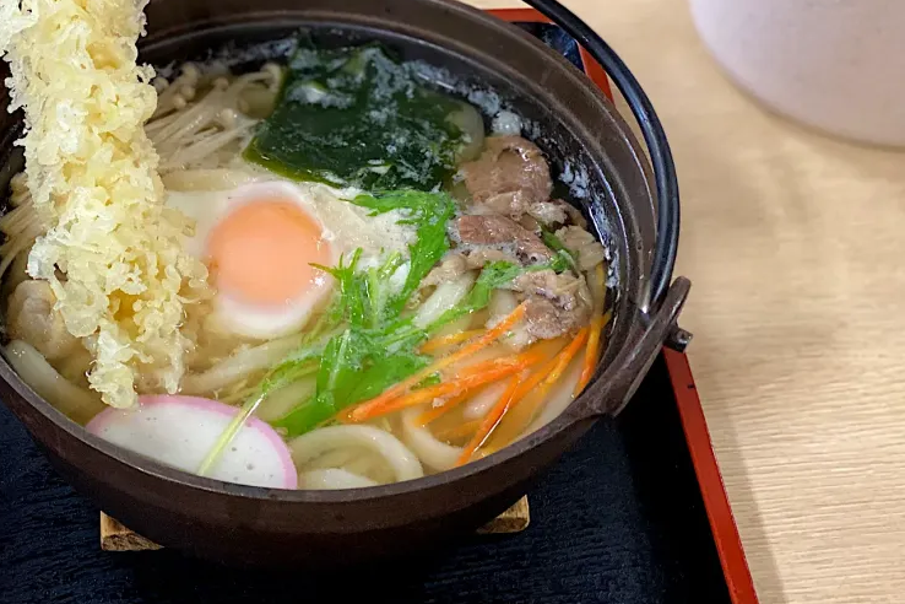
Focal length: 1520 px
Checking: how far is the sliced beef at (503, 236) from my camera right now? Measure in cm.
Looks like 44.1 centimeters.
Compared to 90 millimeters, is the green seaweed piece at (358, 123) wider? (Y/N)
N
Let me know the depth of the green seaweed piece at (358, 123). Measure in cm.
Somewhere near 47.2 centimeters.
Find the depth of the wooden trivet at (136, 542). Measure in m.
About 0.413 meters from the camera.
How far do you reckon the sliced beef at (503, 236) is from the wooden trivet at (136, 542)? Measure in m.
Looks like 0.135 meters.
